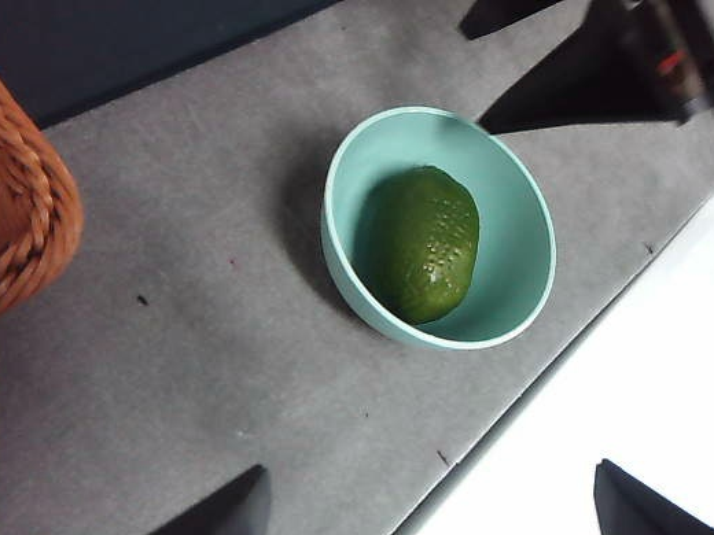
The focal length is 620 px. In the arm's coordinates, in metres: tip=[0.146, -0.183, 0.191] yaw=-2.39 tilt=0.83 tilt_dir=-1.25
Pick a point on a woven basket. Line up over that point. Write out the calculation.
Woven basket: at (32, 195)
Going straight down, the gripper lands at: (273, 533)
Gap right in the image ≈ -0.101 m
Gap up in the image ≈ 0.100 m
Image right, in the arm's axes = (cos(yaw), sin(yaw)) = (cos(-2.39), sin(-2.39)) = (-0.731, -0.683)
Image up, in the arm's axes = (-sin(yaw), cos(yaw)) = (0.683, -0.731)
Move = gap right × image right + gap up × image up = -0.101 × (-0.731, -0.683) + 0.100 × (0.683, -0.731) = (0.142, -0.004) m
Goal = tip + move = (0.146, -0.183) + (0.142, -0.004) = (0.288, -0.187) m
Length of the move = √(0.142² + (-0.004)²) = 0.142 m
Lined up before moving (within 0.02 m)? 0.142 ≥ 0.02, so no
